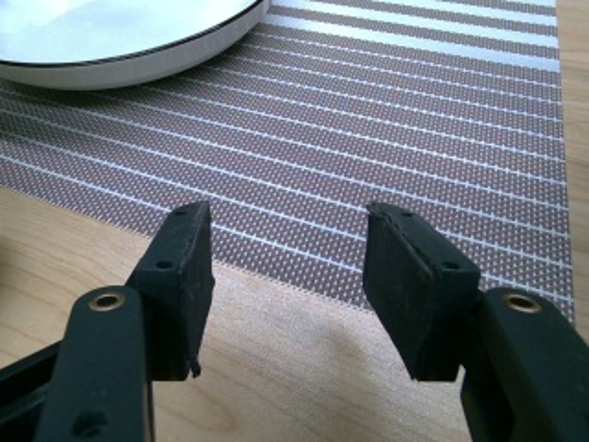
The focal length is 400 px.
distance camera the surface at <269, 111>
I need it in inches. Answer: I'd say 7.2 inches.
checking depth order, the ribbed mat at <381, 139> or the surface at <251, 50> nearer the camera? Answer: That would be the ribbed mat at <381, 139>.
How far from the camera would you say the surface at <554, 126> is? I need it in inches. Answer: 7.1 inches, roughly.
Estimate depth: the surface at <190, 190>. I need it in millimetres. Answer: 153 millimetres, roughly.
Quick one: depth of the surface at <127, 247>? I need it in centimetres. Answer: Close to 13.7 centimetres.
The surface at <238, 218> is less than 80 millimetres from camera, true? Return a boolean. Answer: False
